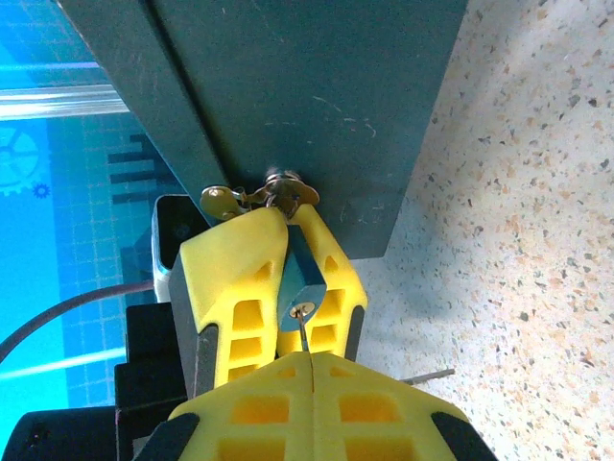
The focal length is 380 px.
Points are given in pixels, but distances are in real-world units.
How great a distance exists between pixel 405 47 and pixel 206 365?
9.8 cm

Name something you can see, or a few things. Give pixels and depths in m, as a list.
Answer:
- brass latch [273, 195]: 0.119 m
- key [302, 333]: 0.117 m
- dark box [307, 86]: 0.089 m

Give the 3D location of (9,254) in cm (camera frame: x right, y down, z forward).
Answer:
(-55.0, 3.8, 68.3)

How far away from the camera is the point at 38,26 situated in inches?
23.40

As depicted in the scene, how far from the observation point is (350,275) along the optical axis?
0.121m

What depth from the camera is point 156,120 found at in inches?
3.54

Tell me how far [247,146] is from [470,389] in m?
0.149

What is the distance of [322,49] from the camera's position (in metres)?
0.081

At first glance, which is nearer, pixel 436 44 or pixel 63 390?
pixel 436 44

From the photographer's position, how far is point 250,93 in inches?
3.48

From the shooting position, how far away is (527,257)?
0.128m

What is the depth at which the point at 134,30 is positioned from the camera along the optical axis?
71 mm

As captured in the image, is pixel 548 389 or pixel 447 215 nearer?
pixel 548 389

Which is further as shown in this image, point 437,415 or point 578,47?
point 578,47

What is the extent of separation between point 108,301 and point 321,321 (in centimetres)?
69.5

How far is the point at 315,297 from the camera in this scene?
109mm

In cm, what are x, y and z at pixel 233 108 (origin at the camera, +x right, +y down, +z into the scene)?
(-1.8, -3.1, 9.1)

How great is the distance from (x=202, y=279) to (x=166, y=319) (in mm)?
64
